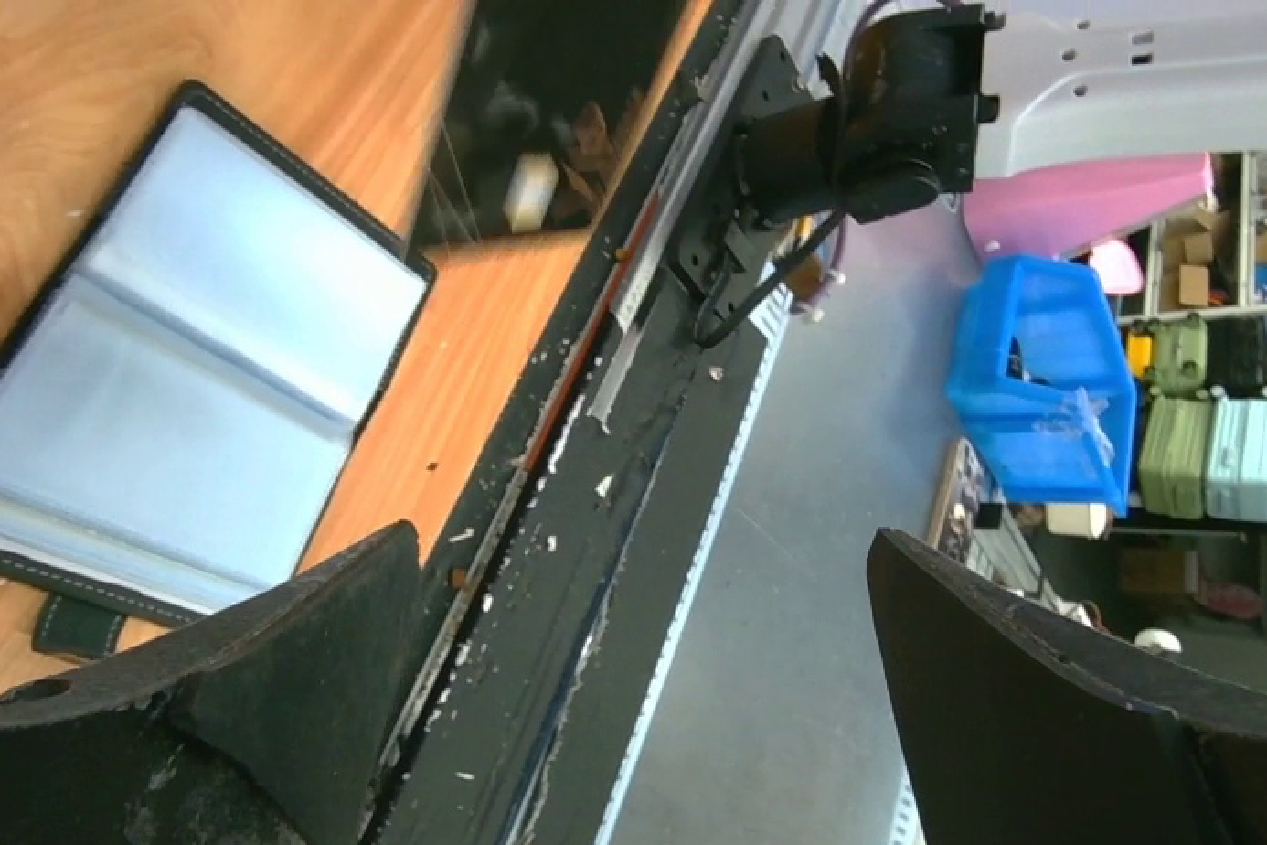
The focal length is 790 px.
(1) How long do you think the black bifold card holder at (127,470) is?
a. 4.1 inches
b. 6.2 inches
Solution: b. 6.2 inches
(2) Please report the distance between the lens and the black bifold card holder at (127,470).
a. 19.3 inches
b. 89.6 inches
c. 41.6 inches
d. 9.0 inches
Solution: d. 9.0 inches
